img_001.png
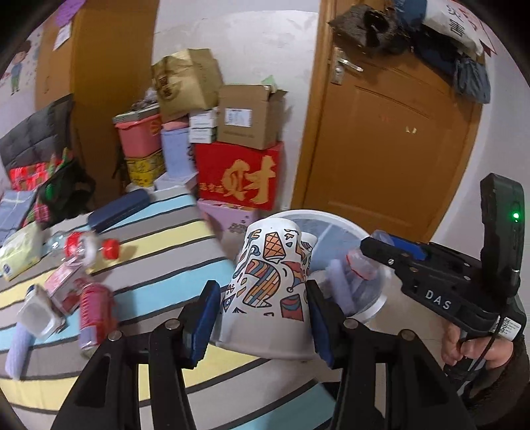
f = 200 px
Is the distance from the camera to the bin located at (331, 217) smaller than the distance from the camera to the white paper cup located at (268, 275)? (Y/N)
N.
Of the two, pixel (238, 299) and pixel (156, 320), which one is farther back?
Pixel (156, 320).
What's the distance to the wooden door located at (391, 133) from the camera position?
68.5 cm.
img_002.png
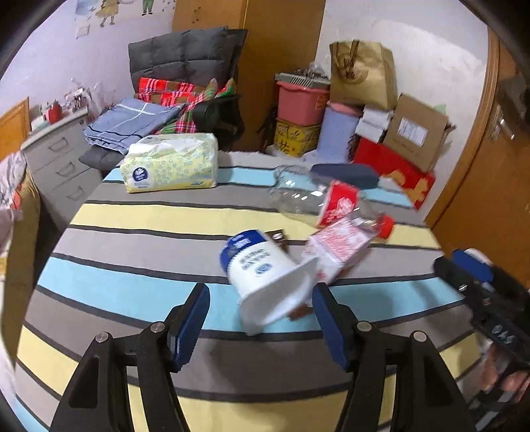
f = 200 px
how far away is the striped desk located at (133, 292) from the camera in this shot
15.0 cm.
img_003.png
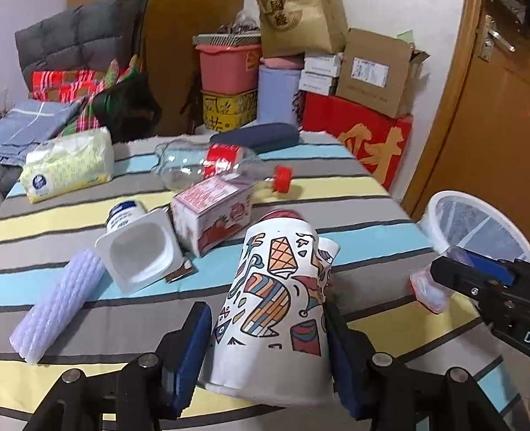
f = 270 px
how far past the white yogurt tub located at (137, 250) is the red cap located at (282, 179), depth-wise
9.5 cm.
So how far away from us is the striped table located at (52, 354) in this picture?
14.2 cm.
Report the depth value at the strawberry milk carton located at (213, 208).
21.8 cm.
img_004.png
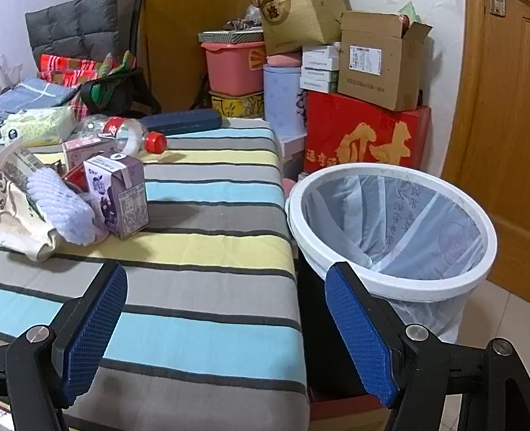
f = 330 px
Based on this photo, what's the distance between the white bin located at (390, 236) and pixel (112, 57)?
88.7 cm.
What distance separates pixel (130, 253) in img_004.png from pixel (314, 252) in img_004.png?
16.0 cm.
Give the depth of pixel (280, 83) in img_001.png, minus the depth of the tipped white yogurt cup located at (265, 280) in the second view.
60.5 cm.
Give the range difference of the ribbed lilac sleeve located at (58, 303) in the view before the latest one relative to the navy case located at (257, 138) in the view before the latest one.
-23.3 cm.
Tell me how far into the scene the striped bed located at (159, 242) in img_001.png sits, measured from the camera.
29.8 cm.
